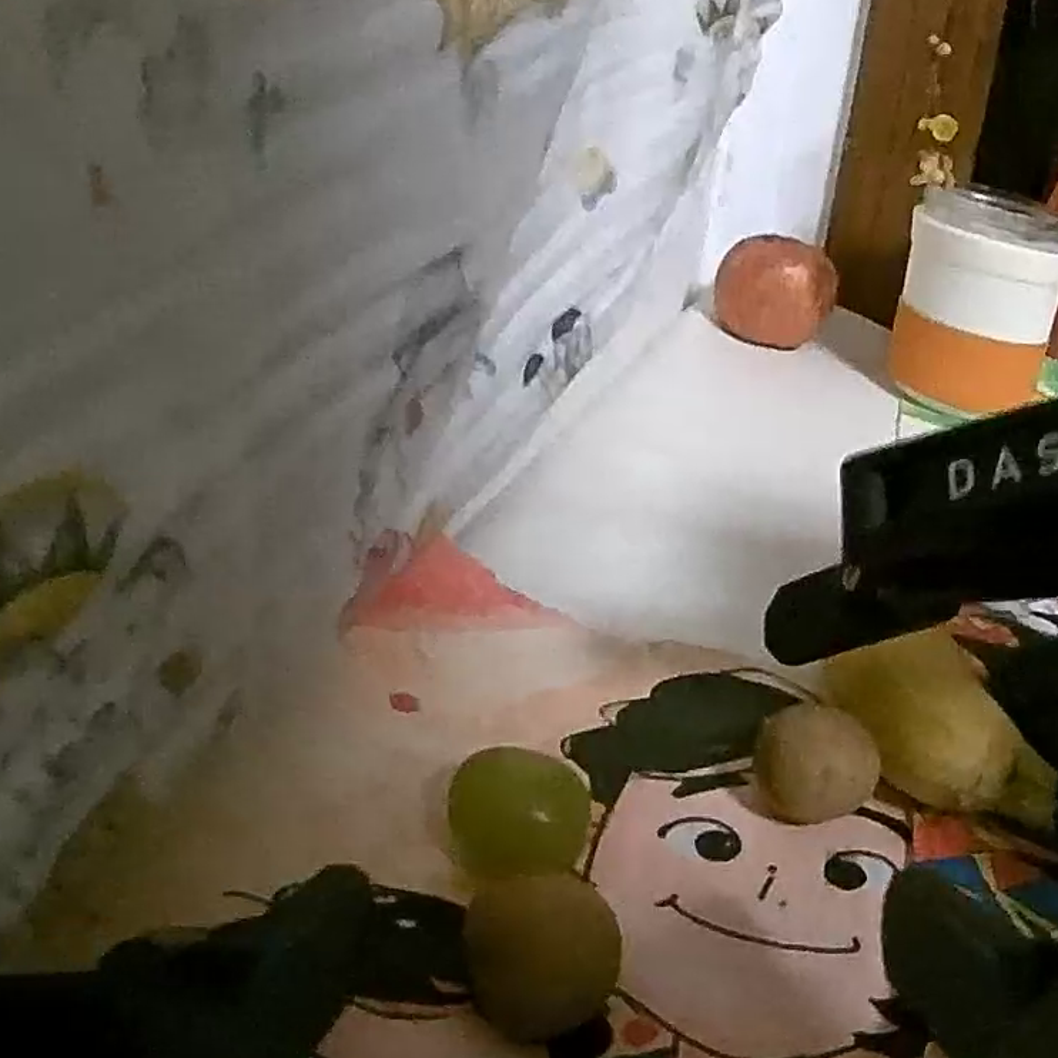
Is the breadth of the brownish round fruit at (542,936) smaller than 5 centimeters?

Yes

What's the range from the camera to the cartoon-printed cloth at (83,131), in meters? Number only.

0.088

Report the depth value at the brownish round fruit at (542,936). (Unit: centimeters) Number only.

16.2

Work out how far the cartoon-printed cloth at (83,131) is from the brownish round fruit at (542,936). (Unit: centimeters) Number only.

13.0

